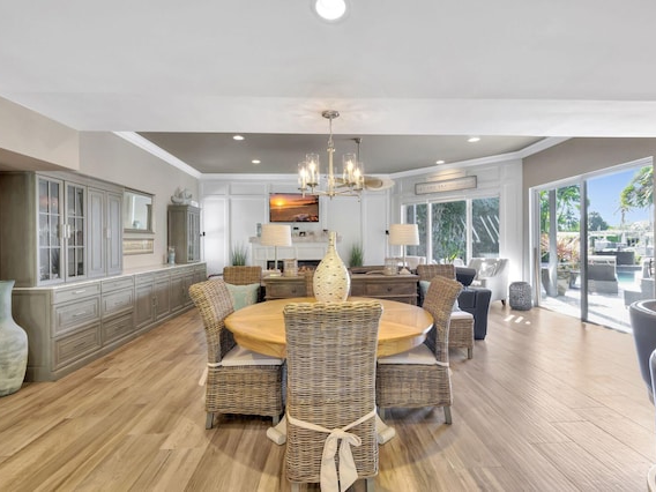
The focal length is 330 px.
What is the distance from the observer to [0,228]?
2.97 meters

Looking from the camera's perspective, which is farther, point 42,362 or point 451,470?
point 42,362

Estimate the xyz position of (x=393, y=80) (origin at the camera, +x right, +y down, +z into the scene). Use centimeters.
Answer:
(43, -109, 217)

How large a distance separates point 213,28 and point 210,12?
9 centimetres

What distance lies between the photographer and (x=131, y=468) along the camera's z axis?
176cm

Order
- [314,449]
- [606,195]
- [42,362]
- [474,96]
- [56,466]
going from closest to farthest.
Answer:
[314,449] → [56,466] → [474,96] → [42,362] → [606,195]

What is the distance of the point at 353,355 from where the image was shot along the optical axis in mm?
1415

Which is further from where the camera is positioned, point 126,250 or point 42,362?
point 126,250

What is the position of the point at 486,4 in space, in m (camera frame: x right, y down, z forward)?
(0.83, -1.26, 1.70)

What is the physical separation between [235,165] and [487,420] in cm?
601

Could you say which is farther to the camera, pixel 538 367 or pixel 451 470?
pixel 538 367

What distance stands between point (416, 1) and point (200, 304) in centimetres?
205

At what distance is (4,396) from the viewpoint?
2.61 m

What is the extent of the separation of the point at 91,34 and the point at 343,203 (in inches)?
239

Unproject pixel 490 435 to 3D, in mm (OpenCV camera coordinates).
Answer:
(990, 1158, 1987)

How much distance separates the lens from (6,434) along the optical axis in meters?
2.08

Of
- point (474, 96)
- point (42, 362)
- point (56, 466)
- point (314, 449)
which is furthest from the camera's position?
point (42, 362)

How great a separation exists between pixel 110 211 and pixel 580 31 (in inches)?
185

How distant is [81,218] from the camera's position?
3587 mm

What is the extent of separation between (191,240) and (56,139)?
3.41 meters

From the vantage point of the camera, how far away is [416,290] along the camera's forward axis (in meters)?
3.78

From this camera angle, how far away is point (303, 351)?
140cm

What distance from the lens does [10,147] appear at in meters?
2.38
